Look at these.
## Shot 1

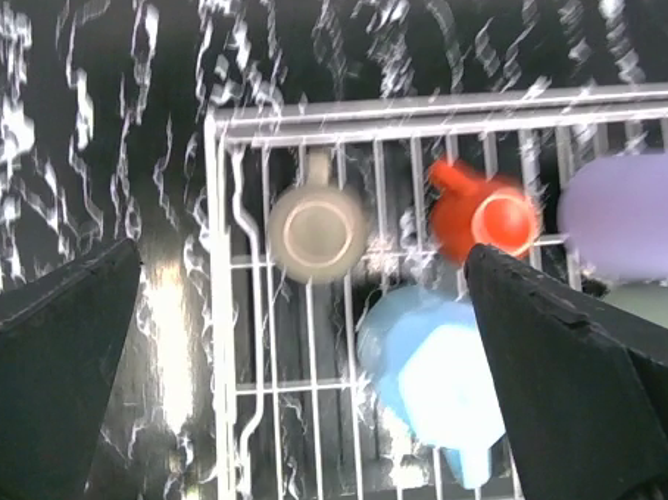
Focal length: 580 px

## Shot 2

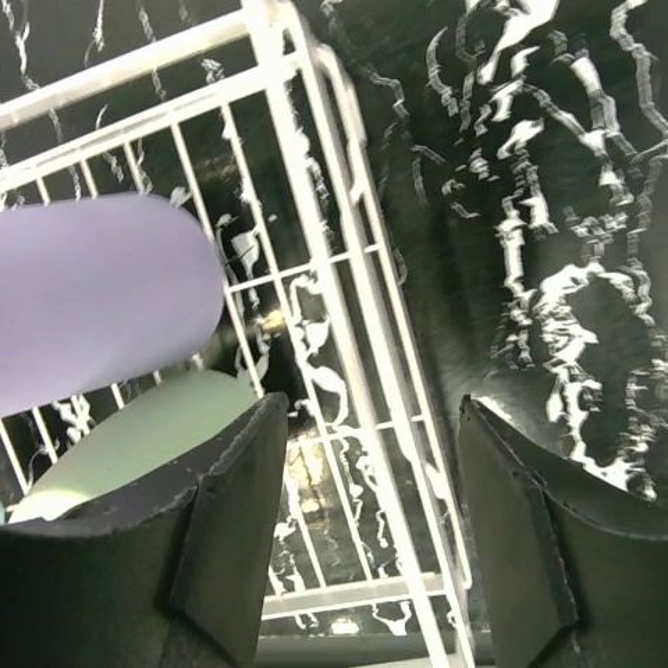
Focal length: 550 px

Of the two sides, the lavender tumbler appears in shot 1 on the right.
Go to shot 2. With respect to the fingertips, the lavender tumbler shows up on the left side of the frame.
